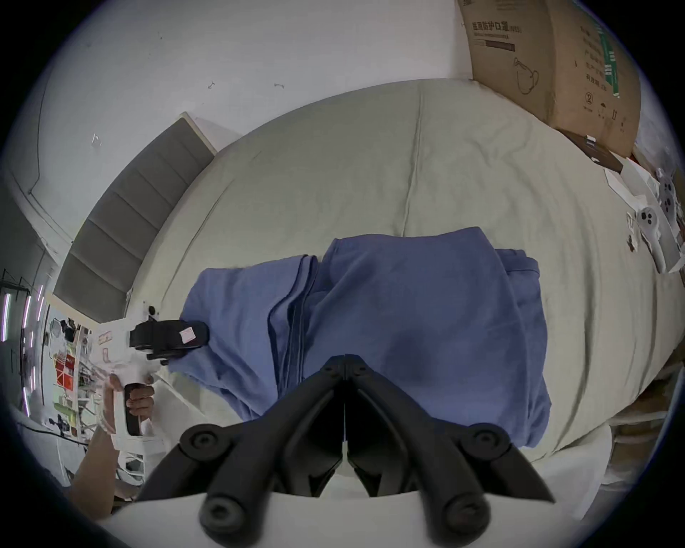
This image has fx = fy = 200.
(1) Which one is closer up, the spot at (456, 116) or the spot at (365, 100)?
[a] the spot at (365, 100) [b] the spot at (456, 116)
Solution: b
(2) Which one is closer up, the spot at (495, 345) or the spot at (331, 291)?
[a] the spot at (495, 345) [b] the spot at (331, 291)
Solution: a
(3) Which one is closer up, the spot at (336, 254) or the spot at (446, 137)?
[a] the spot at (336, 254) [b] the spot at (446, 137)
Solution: a
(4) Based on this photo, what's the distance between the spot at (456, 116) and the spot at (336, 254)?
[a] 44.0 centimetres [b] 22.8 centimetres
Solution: a
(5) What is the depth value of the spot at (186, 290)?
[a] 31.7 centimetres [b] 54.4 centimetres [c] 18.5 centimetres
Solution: a
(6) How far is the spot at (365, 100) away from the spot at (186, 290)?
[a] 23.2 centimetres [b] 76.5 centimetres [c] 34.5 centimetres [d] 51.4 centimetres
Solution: b
